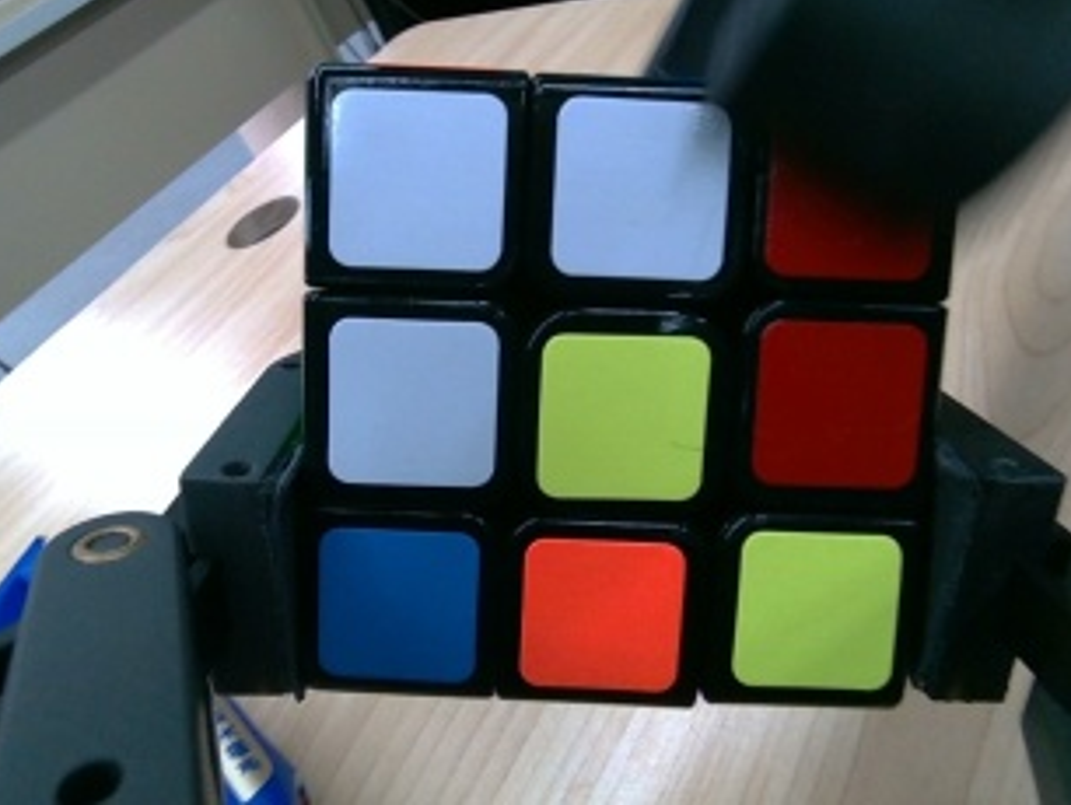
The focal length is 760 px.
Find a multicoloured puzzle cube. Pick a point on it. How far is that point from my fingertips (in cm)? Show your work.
Where the fingertips would meet: pixel (566, 398), depth ≈ 11.2 cm
Multicoloured puzzle cube: pixel (628, 323), depth ≈ 7.6 cm
Ahead = object depth − fingertip depth = 7.6 − 11.2 = -3.6 cm
Right of the fingertips ≈ 0.3 cm
Down from the fingertips ≈ -0.8 cm
Total distance = √(ahead² + right² + down²) = √((-3.6)² + 0.3² + (-0.8)²) = 3.7 cm
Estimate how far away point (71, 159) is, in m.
1.44
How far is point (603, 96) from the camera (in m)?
0.07
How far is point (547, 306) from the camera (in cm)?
7.7
